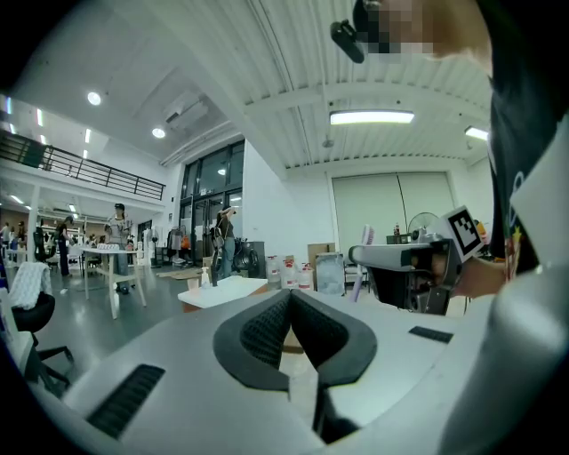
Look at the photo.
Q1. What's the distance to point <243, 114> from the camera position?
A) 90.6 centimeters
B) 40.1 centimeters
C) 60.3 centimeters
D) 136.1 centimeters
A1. D) 136.1 centimeters

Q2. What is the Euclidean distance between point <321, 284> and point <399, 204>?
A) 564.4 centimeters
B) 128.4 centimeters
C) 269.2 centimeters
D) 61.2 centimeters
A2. C) 269.2 centimeters

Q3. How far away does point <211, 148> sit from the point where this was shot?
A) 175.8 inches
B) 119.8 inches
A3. A) 175.8 inches

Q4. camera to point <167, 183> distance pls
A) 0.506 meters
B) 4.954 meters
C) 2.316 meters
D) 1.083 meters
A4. B) 4.954 meters

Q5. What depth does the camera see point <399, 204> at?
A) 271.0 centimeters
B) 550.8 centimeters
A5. A) 271.0 centimeters

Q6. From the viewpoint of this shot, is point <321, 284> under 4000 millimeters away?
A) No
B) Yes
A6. B) Yes

